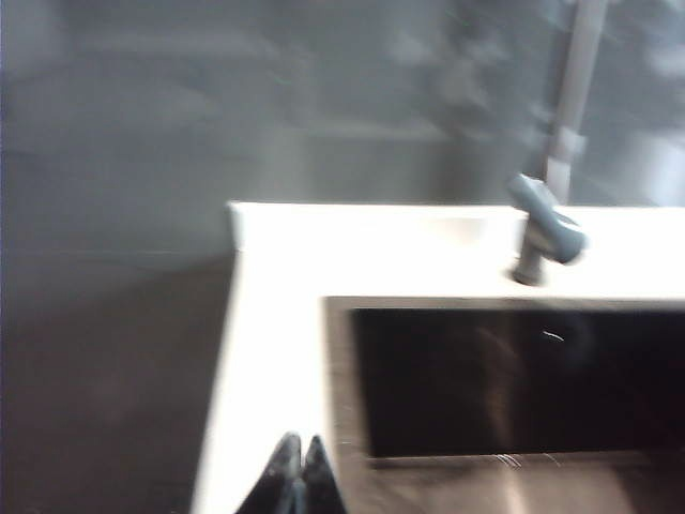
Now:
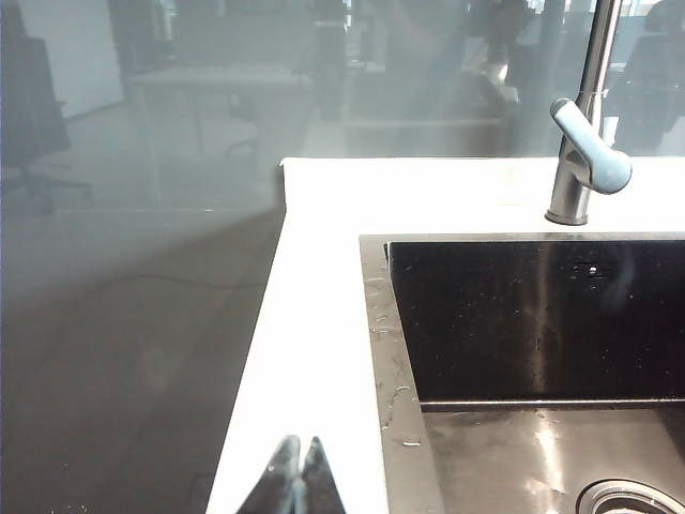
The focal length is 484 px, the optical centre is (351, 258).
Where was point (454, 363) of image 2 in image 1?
[413, 422]
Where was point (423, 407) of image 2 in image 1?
[379, 463]
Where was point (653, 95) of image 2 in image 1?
[620, 148]
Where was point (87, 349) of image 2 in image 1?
[29, 389]
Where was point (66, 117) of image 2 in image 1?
out of view
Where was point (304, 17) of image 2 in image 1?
[263, 59]
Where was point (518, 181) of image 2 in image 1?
[482, 231]
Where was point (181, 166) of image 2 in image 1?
[128, 207]
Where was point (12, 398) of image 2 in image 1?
out of view
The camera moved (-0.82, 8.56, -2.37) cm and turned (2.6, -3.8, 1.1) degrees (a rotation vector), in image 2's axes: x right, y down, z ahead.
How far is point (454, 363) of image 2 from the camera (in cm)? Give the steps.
Same point in image 1: (413, 422)
Lens distortion: small
Without the rotation = (413, 422) rotated by (-2.6, 3.8, -1.1) degrees = (451, 447)
Shift in y = 447 - 363 = 84 px
Pixels from centre = 447 - 258 = 189 px
Depth = (focal length * move down - pixels from centre * move ahead) / shift = (484 * 8.56 - 189 * (-2.37)) / 84 = (4143.04 - (-447.93)) / 84 = 4590.97 / 84 = 54.7 cm
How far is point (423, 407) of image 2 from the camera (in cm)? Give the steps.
Same point in image 1: (379, 463)
Lens distortion: small
Without the rotation = (379, 463) rotated by (-2.6, 3.8, -1.1) degrees = (417, 490)
Shift in y = 490 - 407 = 83 px
Pixels from centre = 490 - 258 = 232 px
Depth = (focal length * move down - pixels from centre * move ahead) / shift = (484 * 8.56 - 232 * (-2.37)) / 83 = (4143.04 - (-549.84)) / 83 = 4692.88 / 83 = 56.5 cm
